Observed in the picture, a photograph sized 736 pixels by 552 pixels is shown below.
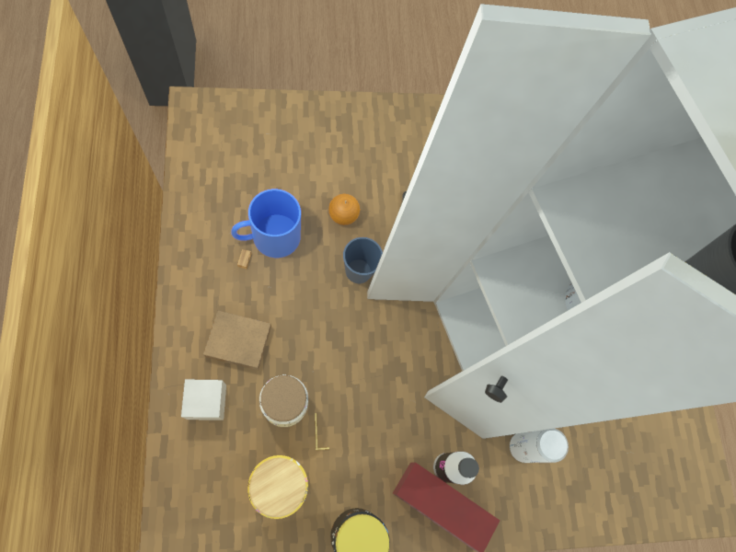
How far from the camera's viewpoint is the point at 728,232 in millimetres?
542

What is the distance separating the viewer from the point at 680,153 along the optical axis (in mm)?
688

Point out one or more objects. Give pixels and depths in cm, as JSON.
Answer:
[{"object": "mug", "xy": [272, 220], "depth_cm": 112.6}, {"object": "jar", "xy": [283, 400], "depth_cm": 93.3}, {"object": "can", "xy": [539, 446], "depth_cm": 91.9}, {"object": "box", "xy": [237, 339], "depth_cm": 102.4}]

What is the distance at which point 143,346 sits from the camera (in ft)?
4.689

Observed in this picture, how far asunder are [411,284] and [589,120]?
52.8 cm

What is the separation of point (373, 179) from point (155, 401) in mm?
595

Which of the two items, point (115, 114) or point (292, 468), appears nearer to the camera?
point (292, 468)

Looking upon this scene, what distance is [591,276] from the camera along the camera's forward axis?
62.4 cm

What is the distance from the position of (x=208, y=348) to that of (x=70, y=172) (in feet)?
1.250

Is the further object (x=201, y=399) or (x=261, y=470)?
(x=201, y=399)

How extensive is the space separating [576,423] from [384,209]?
2.005ft

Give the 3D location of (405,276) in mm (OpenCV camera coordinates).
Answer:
(63, 1, 967)

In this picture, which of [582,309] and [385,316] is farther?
[385,316]

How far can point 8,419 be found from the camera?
76.2 centimetres

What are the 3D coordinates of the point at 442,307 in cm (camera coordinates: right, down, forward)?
(14.4, 6.1, 110.4)

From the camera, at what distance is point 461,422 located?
1.041 metres

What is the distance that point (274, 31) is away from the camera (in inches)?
88.27

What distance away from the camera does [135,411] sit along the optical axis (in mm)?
1357
